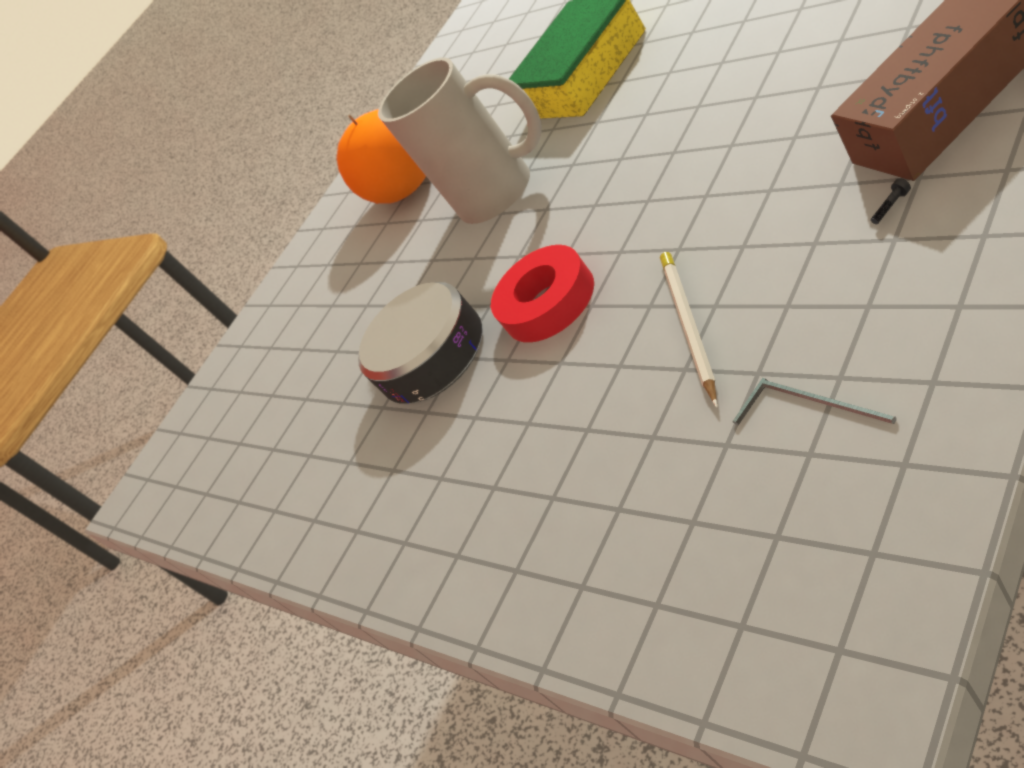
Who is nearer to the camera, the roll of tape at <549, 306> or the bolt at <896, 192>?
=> The bolt is in front.
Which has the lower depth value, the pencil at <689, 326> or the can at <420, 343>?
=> It's the pencil.
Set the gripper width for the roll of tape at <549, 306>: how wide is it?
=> It measures about 6.5 centimeters.
